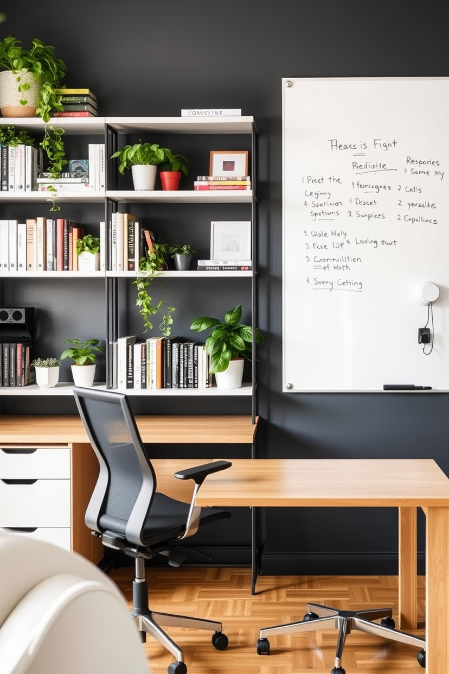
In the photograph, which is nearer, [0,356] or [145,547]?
[145,547]

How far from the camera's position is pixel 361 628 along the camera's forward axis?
9.19 ft

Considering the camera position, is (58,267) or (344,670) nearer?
(344,670)

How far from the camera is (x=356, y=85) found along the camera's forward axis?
12.1ft

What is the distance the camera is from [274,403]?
3.82 metres

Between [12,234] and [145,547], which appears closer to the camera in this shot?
[145,547]

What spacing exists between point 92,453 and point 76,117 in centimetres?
167

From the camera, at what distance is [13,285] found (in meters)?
3.89

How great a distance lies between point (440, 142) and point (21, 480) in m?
2.67

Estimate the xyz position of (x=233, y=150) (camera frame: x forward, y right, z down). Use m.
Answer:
(3.80, 0.05, -0.99)

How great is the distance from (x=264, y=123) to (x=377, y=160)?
0.62 meters

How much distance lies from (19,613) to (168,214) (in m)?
2.93

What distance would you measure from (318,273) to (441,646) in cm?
194

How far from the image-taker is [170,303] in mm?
3850

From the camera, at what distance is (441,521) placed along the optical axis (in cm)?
240

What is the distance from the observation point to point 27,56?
11.8 ft

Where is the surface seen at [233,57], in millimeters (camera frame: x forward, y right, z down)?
(3763, 50, -1462)

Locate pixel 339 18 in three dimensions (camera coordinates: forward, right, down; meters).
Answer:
(3.72, 0.60, -1.65)

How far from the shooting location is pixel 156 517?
2882 millimetres

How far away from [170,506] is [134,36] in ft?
7.97

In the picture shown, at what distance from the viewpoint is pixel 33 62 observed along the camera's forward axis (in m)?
3.56
